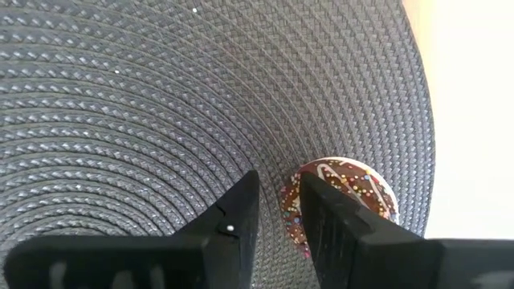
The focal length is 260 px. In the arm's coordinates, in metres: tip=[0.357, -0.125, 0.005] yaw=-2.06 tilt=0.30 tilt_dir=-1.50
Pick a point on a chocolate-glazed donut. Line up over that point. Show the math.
Chocolate-glazed donut: at (343, 172)
Where the gripper would land: (276, 183)
Offset right in the picture ≈ 0.025 m
Offset up in the picture ≈ 0.006 m
Picture right, in the arm's axes = (cos(yaw), sin(yaw)) = (cos(-2.06), sin(-2.06)) = (-0.470, -0.883)
Picture up, in the arm's axes = (-sin(yaw), cos(yaw)) = (0.883, -0.470)
Move = offset right * picture right + offset up * picture up = 0.025 * (-0.470, -0.883) + 0.006 * (0.883, -0.470) = (-0.006, -0.025) m
Target = tip + move = (0.357, -0.125) + (-0.006, -0.025) = (0.351, -0.150) m
Distance to move = sqrt((-0.006)^2 + (-0.025)^2) = 0.026 m
Lined up to begin with (within 0.02 m)? 0.026 >= 0.02, so no
